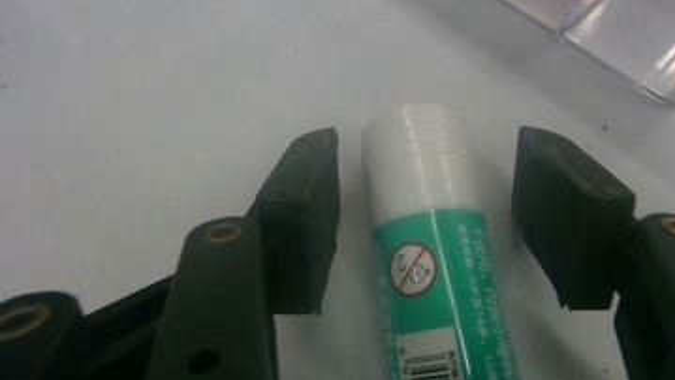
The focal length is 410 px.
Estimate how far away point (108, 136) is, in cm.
11.4
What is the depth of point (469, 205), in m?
0.084
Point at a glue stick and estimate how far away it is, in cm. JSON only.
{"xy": [446, 335], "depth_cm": 7.1}
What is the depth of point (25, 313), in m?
0.053
